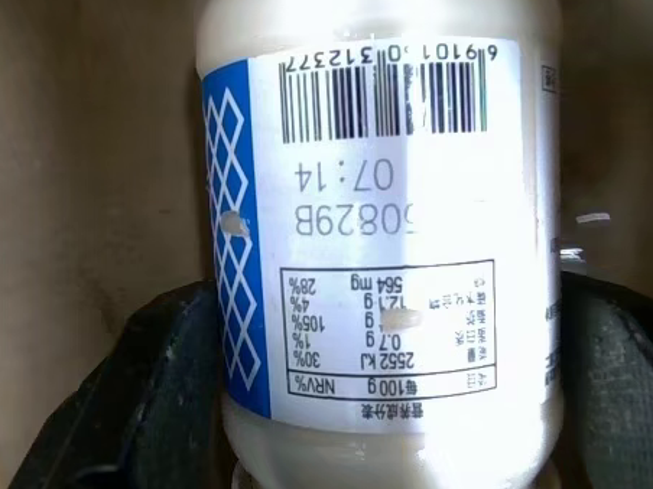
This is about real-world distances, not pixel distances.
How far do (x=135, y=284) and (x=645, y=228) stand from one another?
0.092 meters

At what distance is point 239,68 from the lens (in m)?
0.077

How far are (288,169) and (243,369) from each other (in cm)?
3.0

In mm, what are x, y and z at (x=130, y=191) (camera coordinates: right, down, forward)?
(-37, -10, 107)

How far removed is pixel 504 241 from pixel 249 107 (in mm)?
38

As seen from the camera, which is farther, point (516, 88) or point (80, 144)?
point (80, 144)

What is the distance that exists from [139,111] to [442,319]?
0.069 meters

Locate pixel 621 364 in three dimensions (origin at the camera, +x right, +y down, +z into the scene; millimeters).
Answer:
(39, 16, 74)

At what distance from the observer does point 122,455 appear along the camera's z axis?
6.0 cm

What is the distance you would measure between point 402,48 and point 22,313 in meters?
0.081

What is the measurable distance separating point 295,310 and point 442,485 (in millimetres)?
30

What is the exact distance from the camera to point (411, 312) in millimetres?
73

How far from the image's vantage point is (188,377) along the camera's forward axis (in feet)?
0.264

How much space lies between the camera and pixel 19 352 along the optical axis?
4.04 inches

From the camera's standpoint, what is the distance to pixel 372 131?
0.234ft

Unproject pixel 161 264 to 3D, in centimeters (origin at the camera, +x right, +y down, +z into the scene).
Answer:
(-3.2, 0.4, 10.9)

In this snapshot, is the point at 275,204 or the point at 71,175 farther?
the point at 71,175

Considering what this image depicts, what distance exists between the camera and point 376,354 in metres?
0.074

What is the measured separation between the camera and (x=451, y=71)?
0.071 m

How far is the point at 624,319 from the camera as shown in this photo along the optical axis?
0.075 m

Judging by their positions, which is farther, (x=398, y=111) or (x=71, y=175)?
(x=71, y=175)
